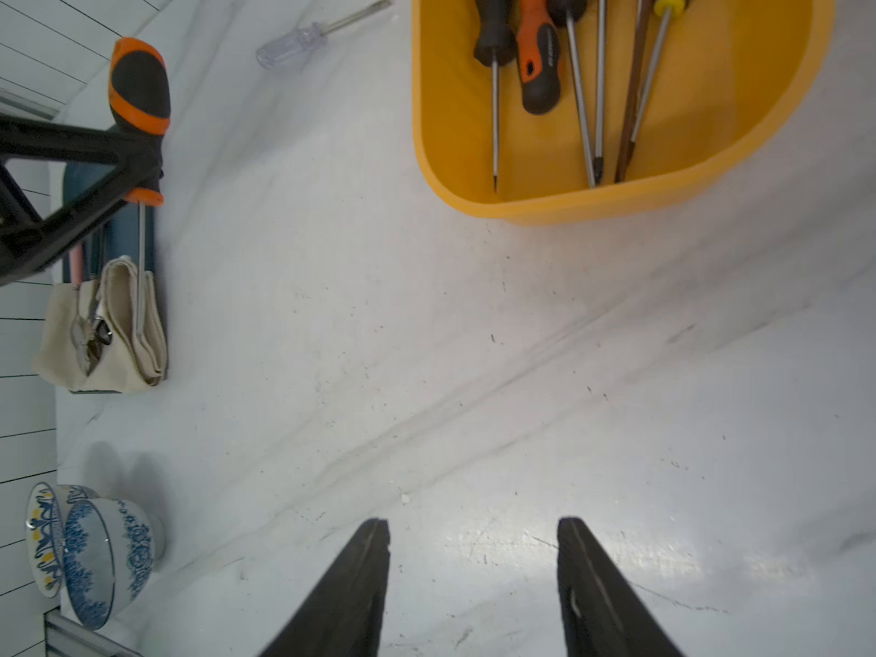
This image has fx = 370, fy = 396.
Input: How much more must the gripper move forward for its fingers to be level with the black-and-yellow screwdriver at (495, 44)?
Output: 20.3 cm
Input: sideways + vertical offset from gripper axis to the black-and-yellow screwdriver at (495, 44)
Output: right by 1.1 cm; up by 13.1 cm
